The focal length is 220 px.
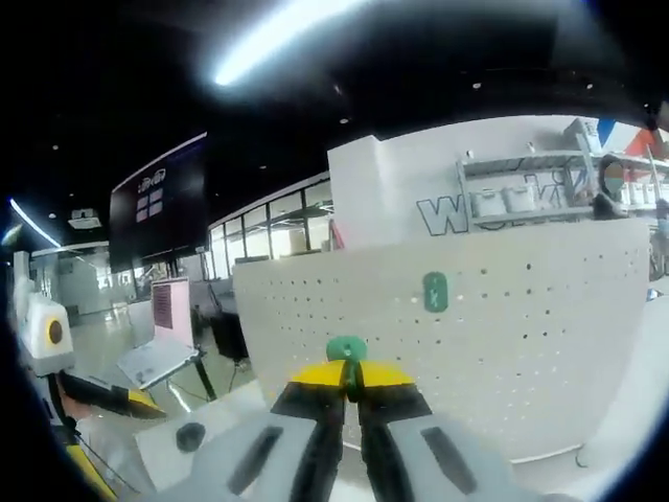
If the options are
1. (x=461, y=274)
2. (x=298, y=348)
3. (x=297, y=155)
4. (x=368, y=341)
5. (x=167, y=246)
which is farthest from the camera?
(x=297, y=155)

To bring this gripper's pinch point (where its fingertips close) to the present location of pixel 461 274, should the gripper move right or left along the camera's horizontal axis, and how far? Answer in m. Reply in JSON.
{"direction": "right", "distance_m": 0.106}

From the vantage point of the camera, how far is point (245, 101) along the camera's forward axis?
1783 millimetres

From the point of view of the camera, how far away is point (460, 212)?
238.2cm

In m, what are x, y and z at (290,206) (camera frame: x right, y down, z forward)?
(-1.222, -1.052, 4.449)

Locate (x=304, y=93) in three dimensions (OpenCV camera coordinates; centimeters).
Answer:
(-47.4, -176.6, 188.7)

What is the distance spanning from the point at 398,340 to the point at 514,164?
7.991 ft

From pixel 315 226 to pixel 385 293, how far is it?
3994 millimetres

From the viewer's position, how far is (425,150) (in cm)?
251.6

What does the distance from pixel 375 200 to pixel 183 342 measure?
251.2 cm

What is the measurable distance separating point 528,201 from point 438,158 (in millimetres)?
1341

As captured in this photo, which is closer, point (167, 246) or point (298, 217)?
point (167, 246)

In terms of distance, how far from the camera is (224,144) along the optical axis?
246.3cm

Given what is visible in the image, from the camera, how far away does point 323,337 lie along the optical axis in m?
0.307

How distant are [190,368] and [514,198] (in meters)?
3.726

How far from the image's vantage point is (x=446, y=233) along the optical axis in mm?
2495

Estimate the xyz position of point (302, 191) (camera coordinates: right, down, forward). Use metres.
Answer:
(-0.920, -1.303, 4.258)

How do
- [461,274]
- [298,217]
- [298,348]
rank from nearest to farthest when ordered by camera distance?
[461,274] < [298,348] < [298,217]

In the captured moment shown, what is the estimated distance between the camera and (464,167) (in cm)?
186.2

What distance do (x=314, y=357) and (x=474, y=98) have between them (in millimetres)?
2995

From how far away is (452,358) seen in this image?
0.711 feet

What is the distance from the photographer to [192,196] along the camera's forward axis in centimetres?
47.8

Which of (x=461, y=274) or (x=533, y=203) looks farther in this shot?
(x=533, y=203)

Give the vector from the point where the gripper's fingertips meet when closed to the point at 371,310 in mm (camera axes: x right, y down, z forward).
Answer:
(17, 10, 136)

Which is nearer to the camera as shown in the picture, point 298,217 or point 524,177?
point 524,177

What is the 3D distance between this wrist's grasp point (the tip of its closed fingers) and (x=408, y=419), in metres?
0.077

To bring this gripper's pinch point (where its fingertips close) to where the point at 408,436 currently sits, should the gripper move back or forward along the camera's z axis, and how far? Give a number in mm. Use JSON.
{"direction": "back", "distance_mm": 84}
